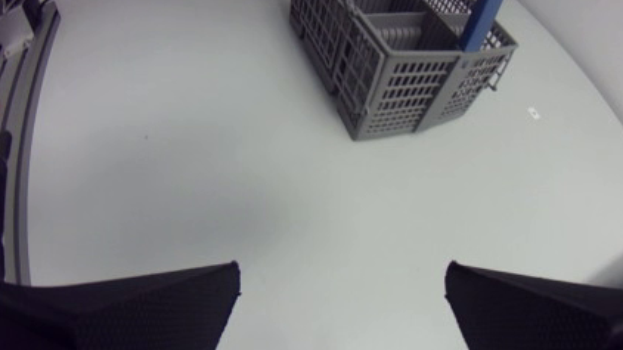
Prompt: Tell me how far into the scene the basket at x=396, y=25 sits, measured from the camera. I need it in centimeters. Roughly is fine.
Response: 26 centimeters

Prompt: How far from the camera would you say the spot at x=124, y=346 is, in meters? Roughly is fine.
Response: 0.05 meters

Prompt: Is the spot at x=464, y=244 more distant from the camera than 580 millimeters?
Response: No

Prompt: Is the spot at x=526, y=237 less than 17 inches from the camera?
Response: Yes

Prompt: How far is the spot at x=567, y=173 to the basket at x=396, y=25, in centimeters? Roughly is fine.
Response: 29 centimeters

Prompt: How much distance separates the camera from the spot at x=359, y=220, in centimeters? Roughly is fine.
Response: 28 centimeters

